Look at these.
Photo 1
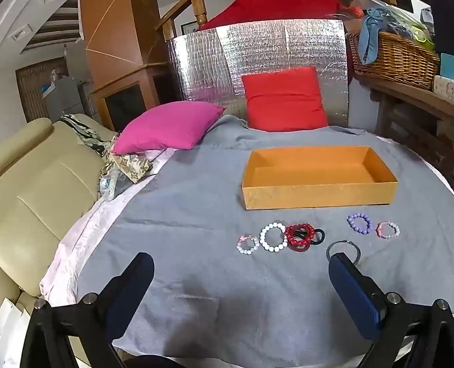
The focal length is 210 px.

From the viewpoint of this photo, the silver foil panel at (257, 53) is 95.9 cm away.
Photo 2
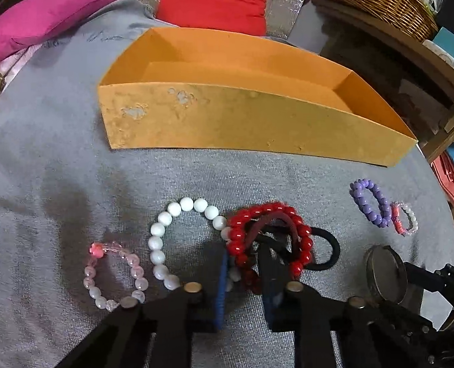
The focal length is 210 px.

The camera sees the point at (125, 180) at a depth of 14.7 cm.
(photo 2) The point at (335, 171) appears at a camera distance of 19.5 cm.
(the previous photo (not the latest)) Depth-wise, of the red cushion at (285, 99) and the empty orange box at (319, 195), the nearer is the empty orange box.
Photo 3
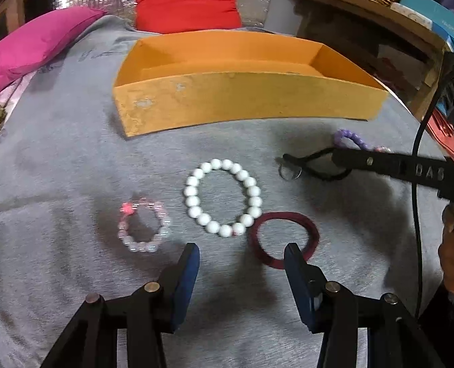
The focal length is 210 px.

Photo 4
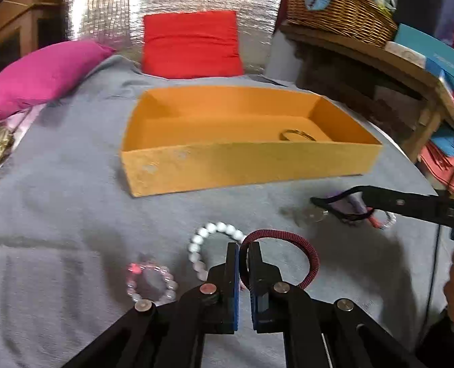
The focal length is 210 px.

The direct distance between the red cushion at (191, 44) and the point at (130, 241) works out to 78.0 cm.
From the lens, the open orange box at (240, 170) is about 22.9 cm away.
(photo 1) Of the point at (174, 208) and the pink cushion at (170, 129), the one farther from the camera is the pink cushion at (170, 129).
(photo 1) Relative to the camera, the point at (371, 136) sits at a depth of 70.0 cm.
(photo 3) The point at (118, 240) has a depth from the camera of 13.9 cm.
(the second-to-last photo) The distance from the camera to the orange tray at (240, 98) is 19.9 cm.
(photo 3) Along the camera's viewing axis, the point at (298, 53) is 34.4 cm out.
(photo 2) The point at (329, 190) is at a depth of 17.7 cm.
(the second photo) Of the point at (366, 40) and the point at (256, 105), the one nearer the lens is the point at (256, 105).
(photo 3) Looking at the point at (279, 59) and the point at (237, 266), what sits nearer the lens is the point at (237, 266).
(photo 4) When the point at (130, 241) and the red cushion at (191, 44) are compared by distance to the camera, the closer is the point at (130, 241).
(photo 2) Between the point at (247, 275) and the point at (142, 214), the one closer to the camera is the point at (247, 275).
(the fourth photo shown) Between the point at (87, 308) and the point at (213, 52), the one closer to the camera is the point at (87, 308).
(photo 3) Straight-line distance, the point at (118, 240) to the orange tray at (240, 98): 17.2 cm.
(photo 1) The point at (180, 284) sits 33.9 cm from the camera.
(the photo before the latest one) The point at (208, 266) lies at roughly 13.5 cm from the camera.
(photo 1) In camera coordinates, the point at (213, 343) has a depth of 24.2 cm.
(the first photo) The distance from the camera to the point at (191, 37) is 94.6 cm.
